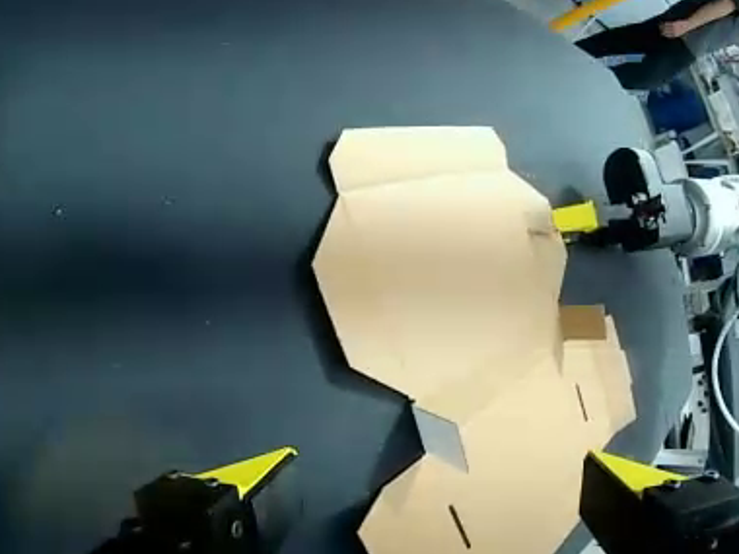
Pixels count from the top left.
**Question:** is the spot at (329,348) more distant from the lens than the spot at (489,218)
Return a boolean.
**Answer:** false

**Question:** How much greater is the camera distance to the spot at (613,10) than to the spot at (531,315)? Use millimeters.
**Answer:** About 2532 millimeters.

**Question:** is the spot at (214,35) closer than 98 millimeters to the camera
Return a boolean.
**Answer:** false

**Question:** Please tell me the depth of the spot at (183,61) as seen from the camera. Use millimeters.
**Answer:** I'd say 212 millimeters.

**Question:** Need depth of the spot at (475,543) from the camera. Use millimeters.
**Answer:** Roughly 252 millimeters from the viewpoint.

